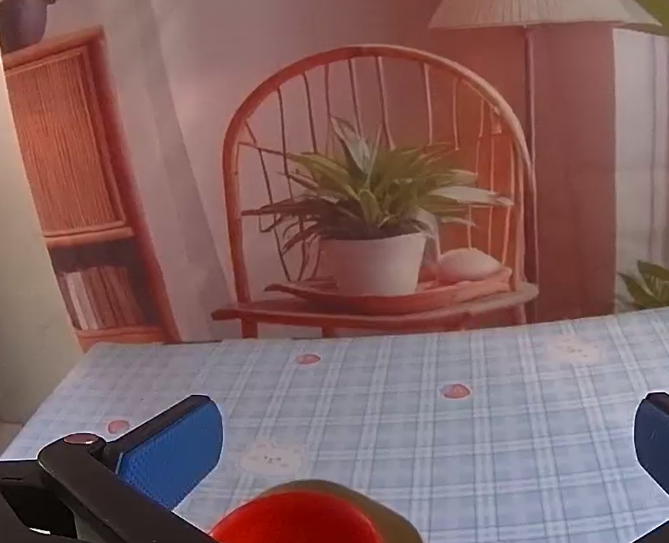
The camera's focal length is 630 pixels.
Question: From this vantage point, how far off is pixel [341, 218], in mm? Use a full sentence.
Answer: Pixel [341, 218] is at a depth of 839 mm.

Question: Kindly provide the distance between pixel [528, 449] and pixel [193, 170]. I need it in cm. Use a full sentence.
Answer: Between pixel [528, 449] and pixel [193, 170], the distance is 56.8 cm.

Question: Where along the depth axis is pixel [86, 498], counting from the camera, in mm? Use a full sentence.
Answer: The distance from the camera to pixel [86, 498] is 76 mm.

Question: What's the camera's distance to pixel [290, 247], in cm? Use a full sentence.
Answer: Pixel [290, 247] is at a depth of 87.2 cm.

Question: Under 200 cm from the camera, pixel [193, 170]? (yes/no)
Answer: Yes

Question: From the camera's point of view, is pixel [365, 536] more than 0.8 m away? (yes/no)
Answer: No

